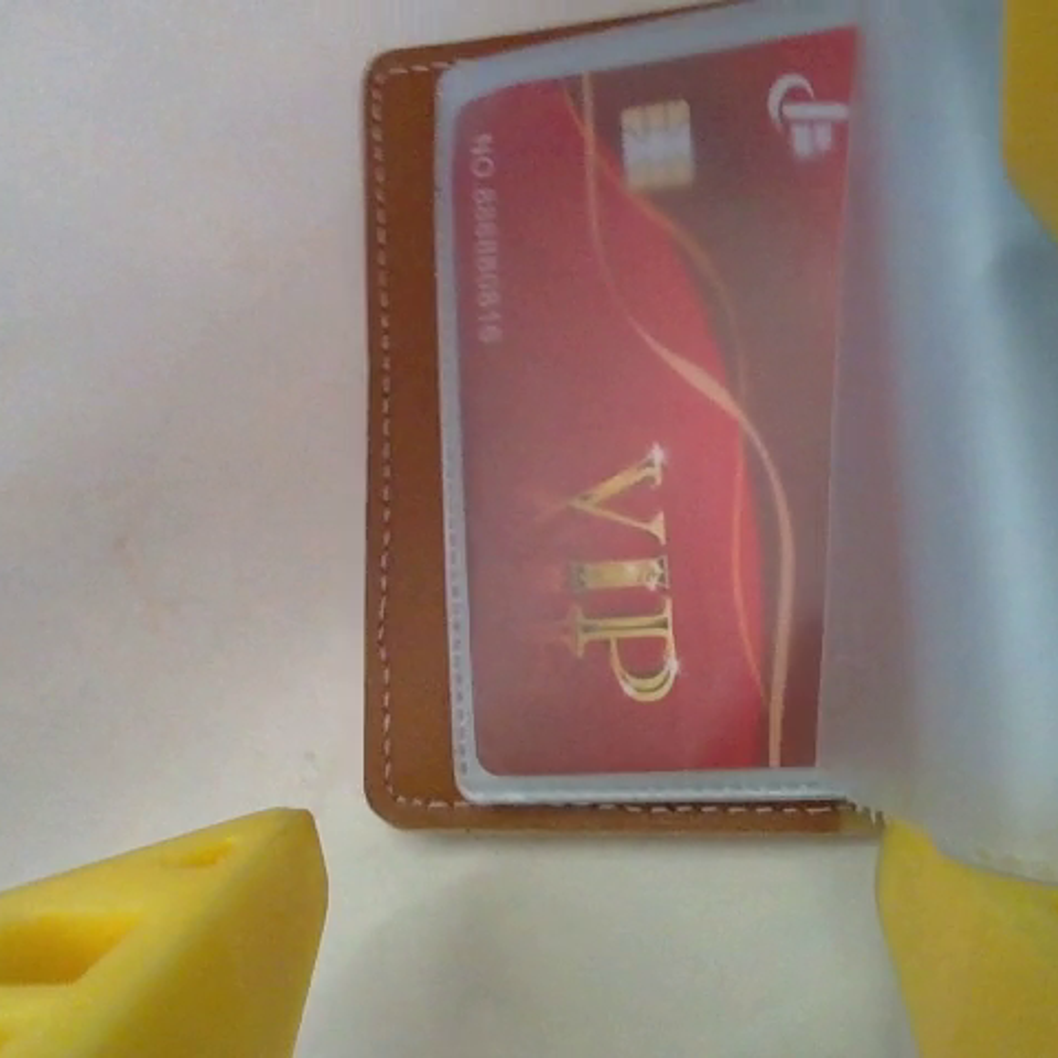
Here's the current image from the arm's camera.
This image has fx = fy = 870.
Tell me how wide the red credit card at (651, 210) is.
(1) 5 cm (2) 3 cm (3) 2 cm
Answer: (1)
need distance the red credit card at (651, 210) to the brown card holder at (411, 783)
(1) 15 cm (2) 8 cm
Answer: (2)
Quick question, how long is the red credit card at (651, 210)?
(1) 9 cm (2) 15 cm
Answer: (1)
